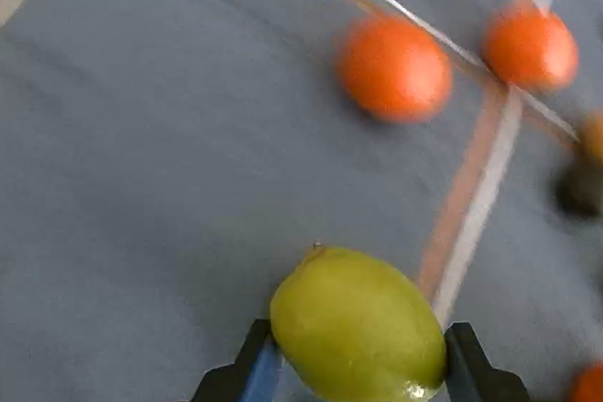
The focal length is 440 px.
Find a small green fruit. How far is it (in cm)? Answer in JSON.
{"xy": [358, 332], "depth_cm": 9.8}
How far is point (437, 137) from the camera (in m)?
0.159
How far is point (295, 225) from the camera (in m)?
0.139
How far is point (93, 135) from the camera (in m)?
0.124
